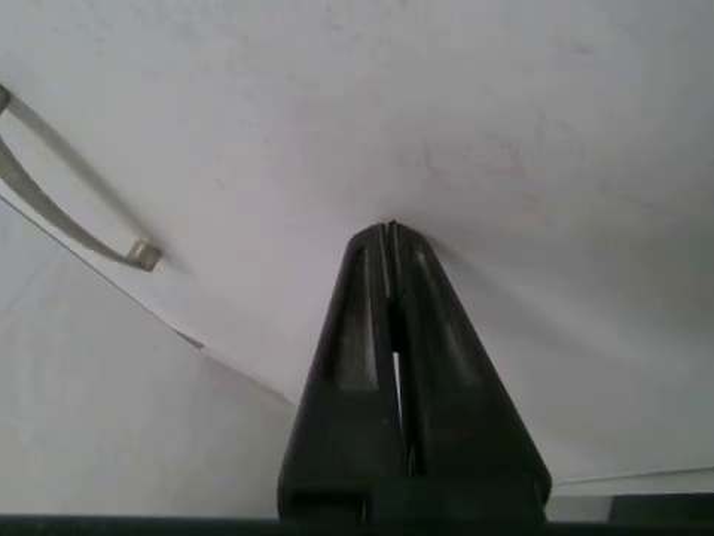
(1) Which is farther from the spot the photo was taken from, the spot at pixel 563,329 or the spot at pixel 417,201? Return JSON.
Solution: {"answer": "spot at pixel 563,329"}
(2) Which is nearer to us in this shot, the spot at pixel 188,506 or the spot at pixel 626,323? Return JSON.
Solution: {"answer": "spot at pixel 626,323"}
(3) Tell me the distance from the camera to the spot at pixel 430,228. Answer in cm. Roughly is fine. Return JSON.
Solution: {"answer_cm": 16}
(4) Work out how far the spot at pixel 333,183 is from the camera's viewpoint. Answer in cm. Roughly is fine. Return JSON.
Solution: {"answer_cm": 17}
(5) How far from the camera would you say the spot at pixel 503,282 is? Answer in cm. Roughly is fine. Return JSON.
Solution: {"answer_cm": 17}
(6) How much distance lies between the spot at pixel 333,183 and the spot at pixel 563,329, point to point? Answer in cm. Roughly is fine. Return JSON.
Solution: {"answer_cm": 10}
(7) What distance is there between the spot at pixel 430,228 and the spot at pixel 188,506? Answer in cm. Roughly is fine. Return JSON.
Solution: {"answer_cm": 71}
